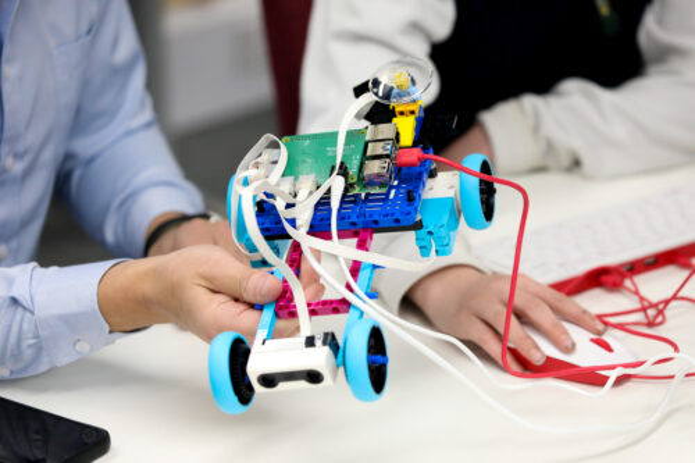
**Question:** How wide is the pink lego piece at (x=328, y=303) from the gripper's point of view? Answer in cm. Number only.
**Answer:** 5.7

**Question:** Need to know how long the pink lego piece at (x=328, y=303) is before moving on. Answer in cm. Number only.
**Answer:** 8.5

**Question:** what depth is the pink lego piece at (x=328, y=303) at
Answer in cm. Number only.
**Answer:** 78.4

